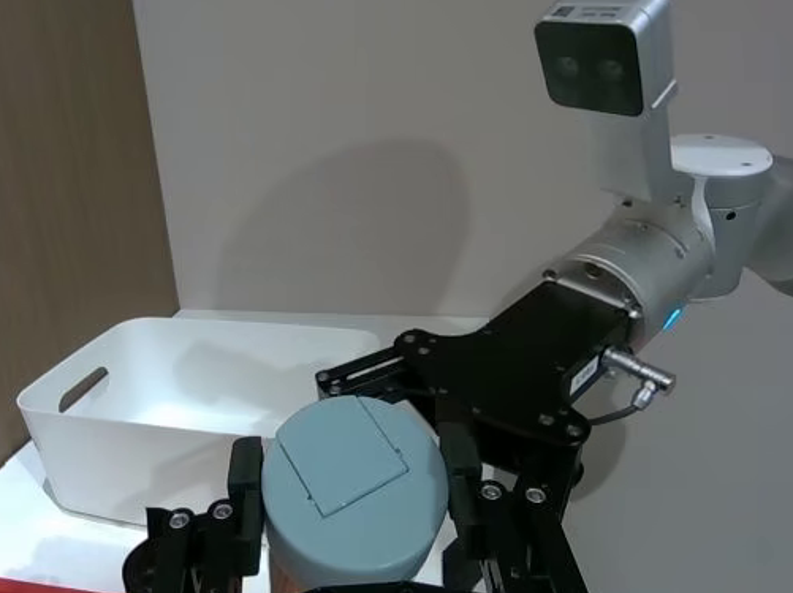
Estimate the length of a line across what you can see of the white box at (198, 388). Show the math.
Real span: about 25.9 cm
Edges: (53, 492), (286, 326)
Apparent span = sqrt((286 - 53)^2 + (492 - 326)^2) = 286 px
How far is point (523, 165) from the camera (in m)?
0.806
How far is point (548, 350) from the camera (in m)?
0.255
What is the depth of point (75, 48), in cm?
74.5
